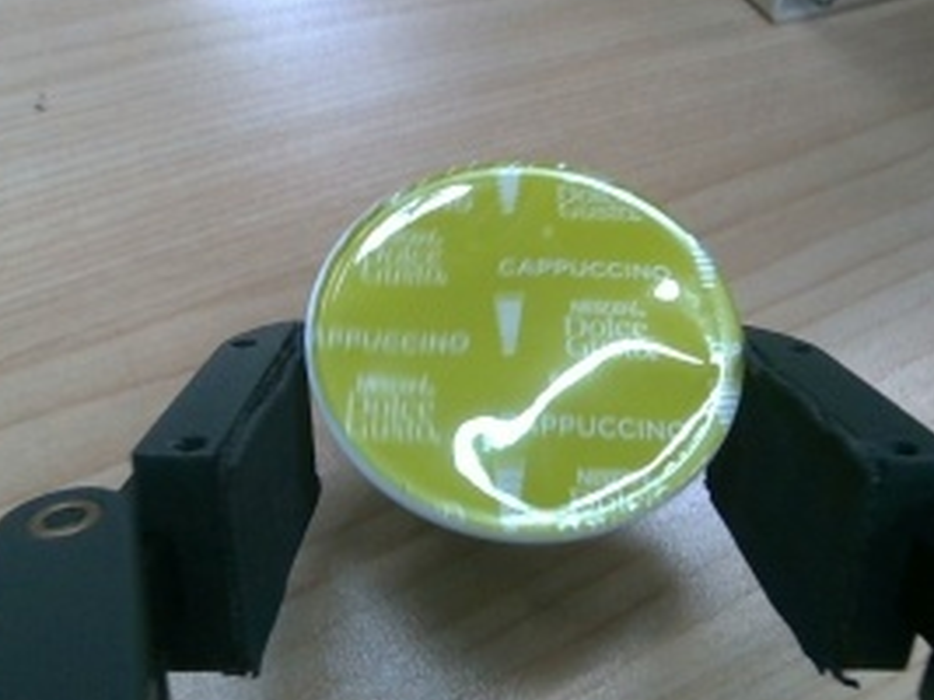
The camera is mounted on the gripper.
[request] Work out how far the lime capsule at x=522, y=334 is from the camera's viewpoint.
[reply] 86 millimeters
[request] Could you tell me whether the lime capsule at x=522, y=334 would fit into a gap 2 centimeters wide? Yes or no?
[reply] No
